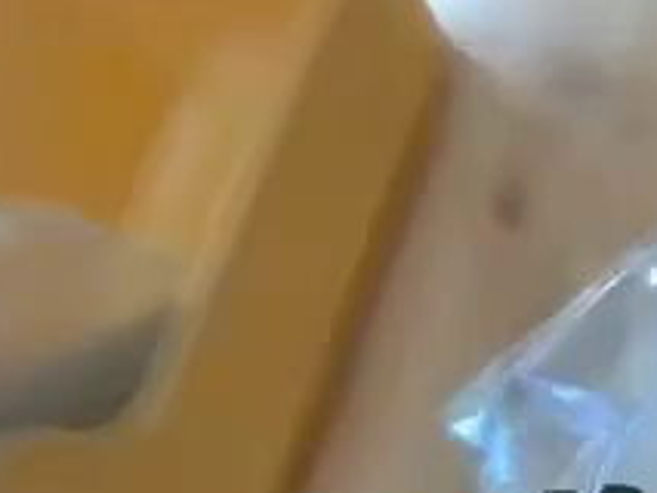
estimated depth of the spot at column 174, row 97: 49.8 cm
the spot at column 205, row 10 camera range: 47.2 cm
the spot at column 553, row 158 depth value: 34.0 cm
